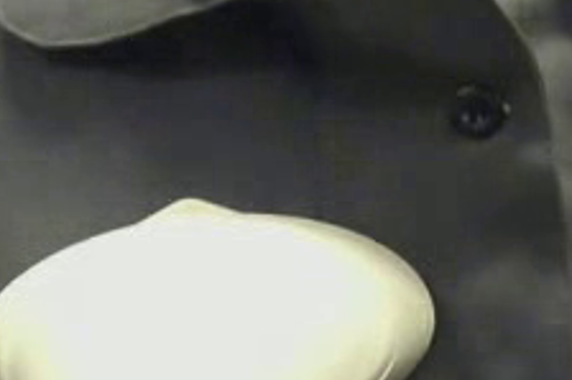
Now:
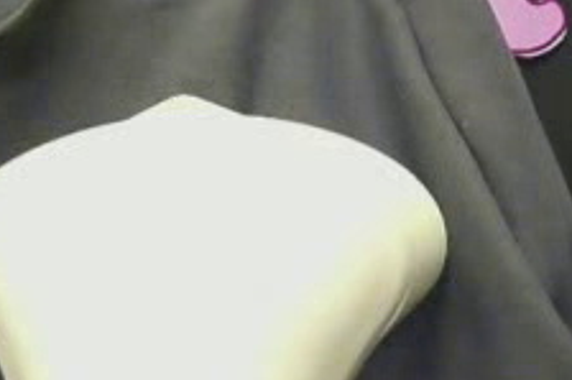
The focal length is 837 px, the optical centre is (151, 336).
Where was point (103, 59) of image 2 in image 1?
out of view
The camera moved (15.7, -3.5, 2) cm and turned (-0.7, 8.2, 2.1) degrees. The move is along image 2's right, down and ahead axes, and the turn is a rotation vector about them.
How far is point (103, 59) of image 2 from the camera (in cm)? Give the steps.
Same point in image 1: out of view, so can't triangulate
Depth by eye ≈ 20.1 cm
